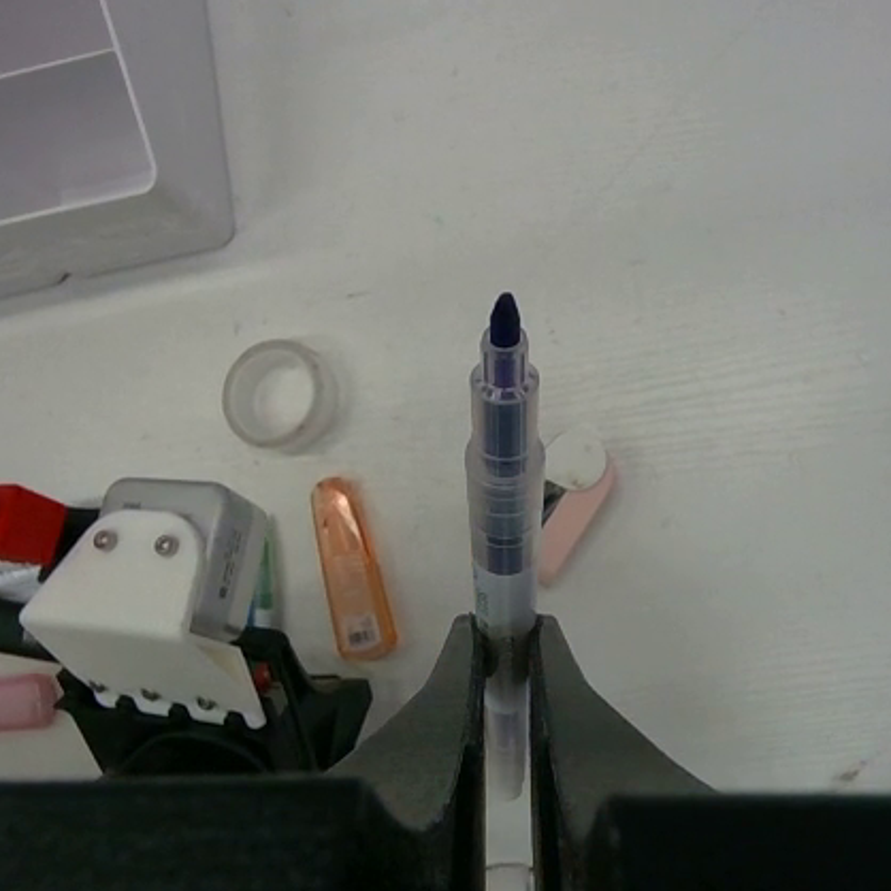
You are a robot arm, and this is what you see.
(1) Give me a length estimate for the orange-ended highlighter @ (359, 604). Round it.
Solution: Approx. 8 centimeters.
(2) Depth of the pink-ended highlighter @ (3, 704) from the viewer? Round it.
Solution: Approx. 41 centimeters.
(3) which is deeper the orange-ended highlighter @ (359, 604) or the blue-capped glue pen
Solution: The orange-ended highlighter.
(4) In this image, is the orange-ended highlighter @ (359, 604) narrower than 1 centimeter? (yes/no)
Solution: No.
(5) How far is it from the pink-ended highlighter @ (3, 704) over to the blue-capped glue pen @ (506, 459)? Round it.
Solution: Approx. 41 centimeters.
